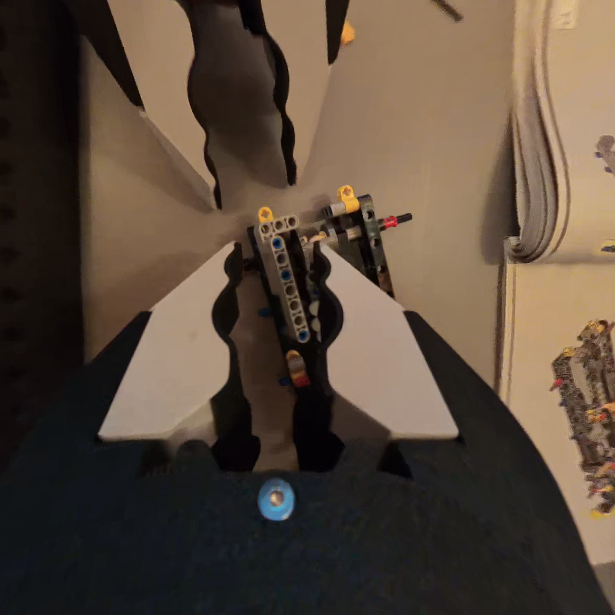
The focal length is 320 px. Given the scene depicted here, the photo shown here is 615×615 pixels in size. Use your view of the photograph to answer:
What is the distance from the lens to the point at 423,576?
0.155ft

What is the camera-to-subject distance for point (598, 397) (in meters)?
0.267

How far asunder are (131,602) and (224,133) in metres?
0.197

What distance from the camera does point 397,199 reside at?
0.205m

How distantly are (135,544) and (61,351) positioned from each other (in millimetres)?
173

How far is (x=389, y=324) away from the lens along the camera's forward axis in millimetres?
92

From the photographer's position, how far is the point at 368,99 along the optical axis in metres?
0.188

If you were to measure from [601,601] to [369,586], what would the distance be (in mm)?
32

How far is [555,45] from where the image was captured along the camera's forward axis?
0.200 m

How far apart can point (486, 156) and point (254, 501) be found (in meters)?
0.240

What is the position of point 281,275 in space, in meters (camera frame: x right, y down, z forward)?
(-0.014, -0.018, 0.156)

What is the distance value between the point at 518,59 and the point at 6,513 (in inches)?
11.96

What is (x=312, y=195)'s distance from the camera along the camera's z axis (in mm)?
194

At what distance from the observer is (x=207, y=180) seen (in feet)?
0.487

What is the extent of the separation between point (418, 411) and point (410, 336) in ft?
0.075

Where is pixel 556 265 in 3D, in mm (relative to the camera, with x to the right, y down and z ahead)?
(170, -32, 234)

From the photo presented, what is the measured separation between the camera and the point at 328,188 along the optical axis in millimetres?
195

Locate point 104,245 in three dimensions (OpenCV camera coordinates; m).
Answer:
(-0.121, -0.038, 0.176)
